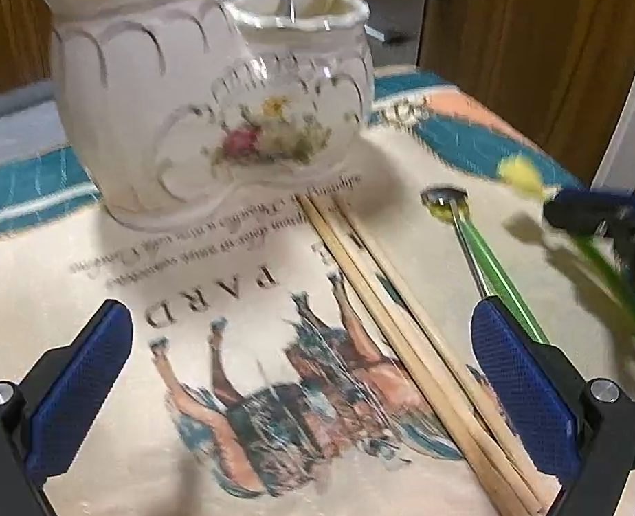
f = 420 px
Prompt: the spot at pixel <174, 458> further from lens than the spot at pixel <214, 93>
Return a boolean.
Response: false

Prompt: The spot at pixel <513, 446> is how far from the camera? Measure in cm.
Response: 14.1 centimetres

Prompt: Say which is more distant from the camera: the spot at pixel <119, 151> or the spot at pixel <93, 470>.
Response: the spot at pixel <119, 151>

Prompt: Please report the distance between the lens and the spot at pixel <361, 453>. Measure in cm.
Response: 14.2 centimetres

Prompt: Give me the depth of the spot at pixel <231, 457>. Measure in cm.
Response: 13.9 centimetres

